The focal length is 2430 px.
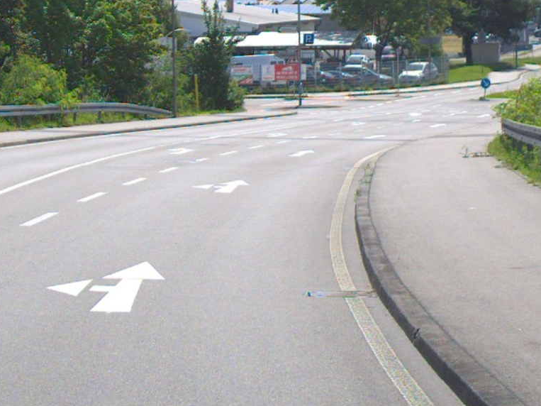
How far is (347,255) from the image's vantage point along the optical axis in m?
22.2

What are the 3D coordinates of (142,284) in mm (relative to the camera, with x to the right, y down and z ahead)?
(-976, 620, 18566)

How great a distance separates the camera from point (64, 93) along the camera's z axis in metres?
78.9

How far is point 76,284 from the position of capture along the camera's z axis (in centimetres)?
1845

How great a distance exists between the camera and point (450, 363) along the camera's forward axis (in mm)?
13436

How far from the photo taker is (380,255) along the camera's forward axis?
2222cm

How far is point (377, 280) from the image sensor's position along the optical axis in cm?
1936

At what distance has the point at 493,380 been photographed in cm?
1196

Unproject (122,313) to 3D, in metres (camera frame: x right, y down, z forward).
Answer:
(-0.99, 0.73, 16.18)

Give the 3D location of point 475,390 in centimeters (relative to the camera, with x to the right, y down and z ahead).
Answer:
(101, 92, 1216)

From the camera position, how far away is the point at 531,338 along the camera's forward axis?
45.5 ft

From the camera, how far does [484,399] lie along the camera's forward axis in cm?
1168
